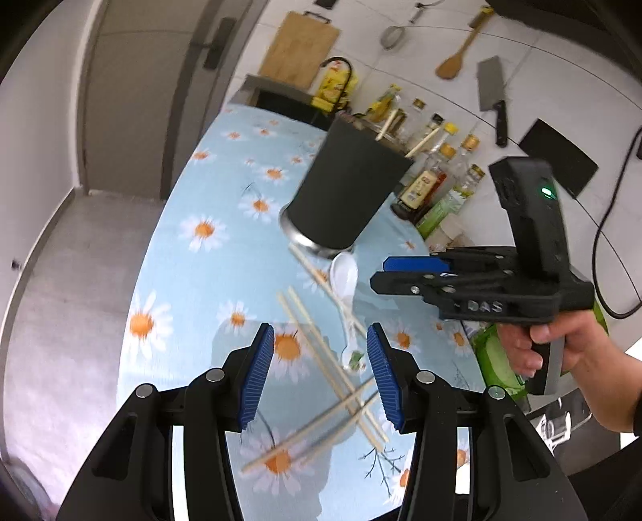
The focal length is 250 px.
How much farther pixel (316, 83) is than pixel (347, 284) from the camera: 65.3 centimetres.
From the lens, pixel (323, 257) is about 32.6 centimetres away.
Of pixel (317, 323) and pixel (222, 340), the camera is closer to pixel (222, 340).
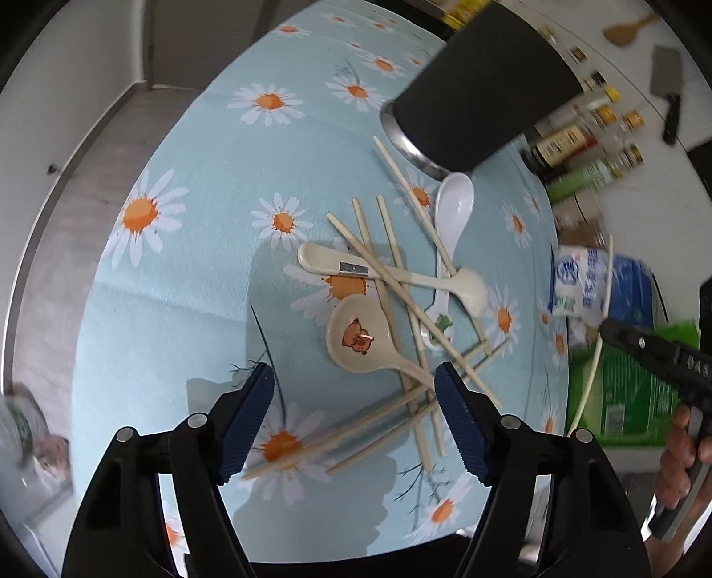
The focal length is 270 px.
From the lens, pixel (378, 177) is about 20.0 centimetres away.
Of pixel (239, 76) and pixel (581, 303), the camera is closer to pixel (239, 76).
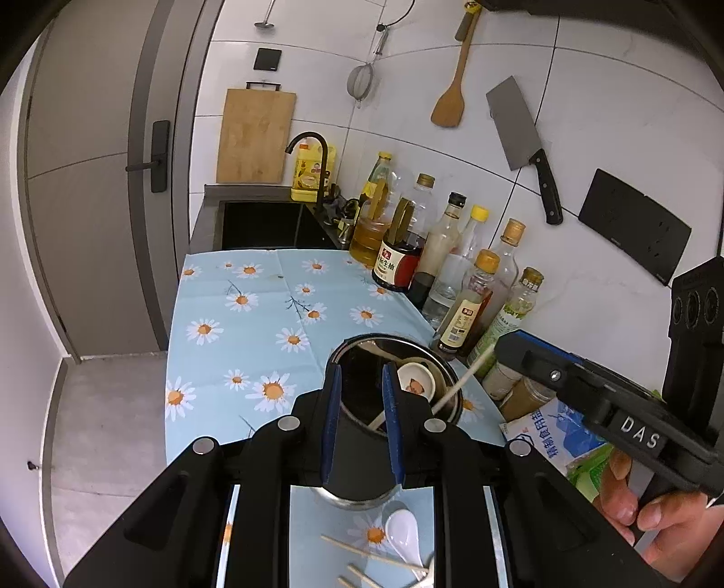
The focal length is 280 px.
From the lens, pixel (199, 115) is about 69.6 centimetres away.
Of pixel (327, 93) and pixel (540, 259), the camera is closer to pixel (540, 259).
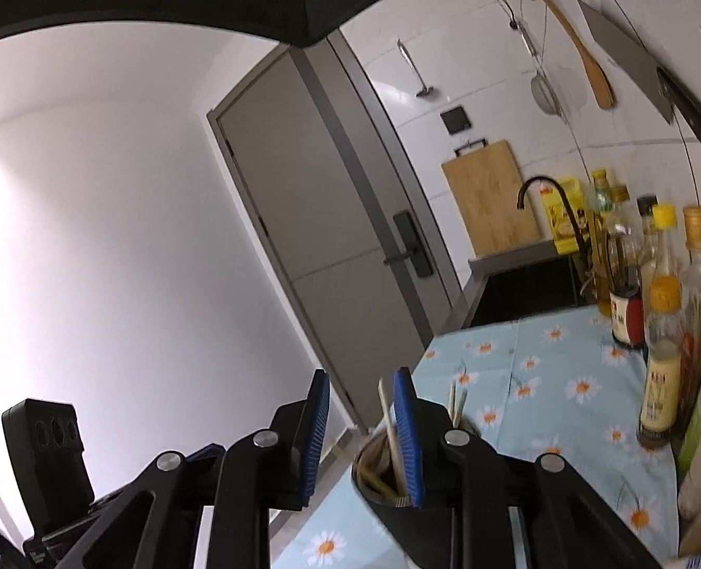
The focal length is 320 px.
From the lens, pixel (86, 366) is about 92.5 centimetres away.
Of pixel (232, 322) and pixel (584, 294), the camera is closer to pixel (584, 294).
